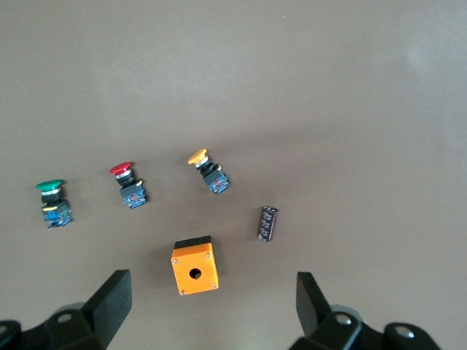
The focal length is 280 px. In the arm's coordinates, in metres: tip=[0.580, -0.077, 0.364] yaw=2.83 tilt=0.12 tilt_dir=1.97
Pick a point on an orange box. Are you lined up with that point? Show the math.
Orange box: pixel (194, 264)
Spot straight below the gripper: (211, 170)
Error right in the picture: about -0.036 m
Error up in the picture: about -0.162 m
Picture right, in the arm's axes = (cos(yaw), sin(yaw)) = (cos(2.83), sin(2.83)) = (-0.952, 0.307)
Picture up, in the arm's axes = (-sin(yaw), cos(yaw)) = (-0.307, -0.952)
Move = error right * picture right + error up * picture up = -0.036 * (-0.952, 0.307) + (-0.162) * (-0.307, -0.952) = (0.084, 0.143) m
Target = tip + move = (0.580, -0.077) + (0.084, 0.143) = (0.664, 0.066) m
Length of the move = sqrt(0.084^2 + 0.143^2) = 0.166 m
Lined up (within 0.02 m)? 0.166 >= 0.02, so no
